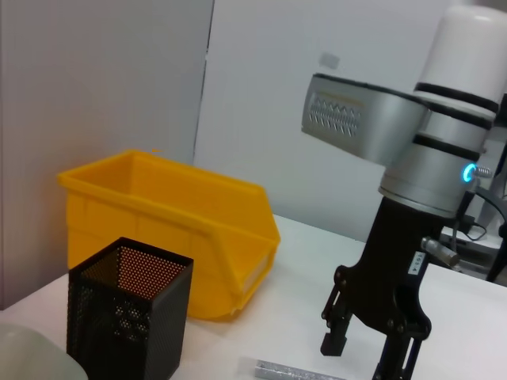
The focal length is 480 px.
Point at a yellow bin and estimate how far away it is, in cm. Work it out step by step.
Pixel: (112, 206)
Edges: (67, 204), (272, 264)
Apparent size = √((272 - 67)² + (264 - 204)²) = 214 px
Physical size ≈ 24.0 cm
Distance = focal length × physical size / apparent size = 480 × 24.0 / 214 = 53.8 cm
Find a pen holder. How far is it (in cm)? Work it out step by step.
Pixel: (125, 348)
Edges: (68, 307), (186, 312)
Apparent size = √((186 - 68)² + (312 - 307)²) = 118 px
Physical size ≈ 9.5 cm
Distance = focal length × physical size / apparent size = 480 × 9.5 / 118 = 38.6 cm
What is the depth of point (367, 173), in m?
0.80
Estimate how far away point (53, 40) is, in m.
0.48
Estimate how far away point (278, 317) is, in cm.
54.0
